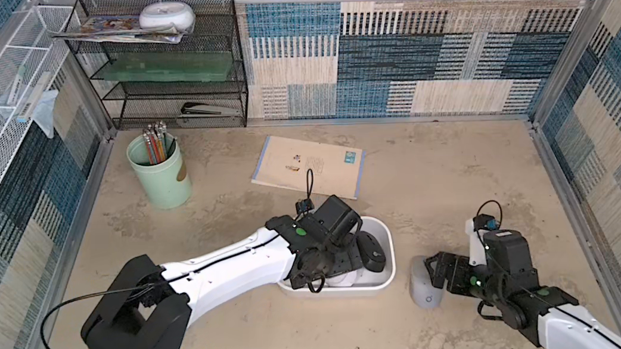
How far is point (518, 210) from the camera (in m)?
1.05
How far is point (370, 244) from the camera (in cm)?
95.4
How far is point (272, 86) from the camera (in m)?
1.18
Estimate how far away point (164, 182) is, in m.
1.00
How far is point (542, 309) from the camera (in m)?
0.61
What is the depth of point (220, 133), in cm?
121.3
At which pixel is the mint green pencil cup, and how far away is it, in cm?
(167, 184), 100.8 cm
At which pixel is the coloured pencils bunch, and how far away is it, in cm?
(158, 145), 97.5 cm
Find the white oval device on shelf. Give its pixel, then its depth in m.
(180, 16), 0.895 m
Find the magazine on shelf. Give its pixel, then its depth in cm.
(118, 28), 93.4 cm
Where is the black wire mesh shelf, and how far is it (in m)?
(191, 84), 1.163 m
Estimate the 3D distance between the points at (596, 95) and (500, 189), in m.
0.30
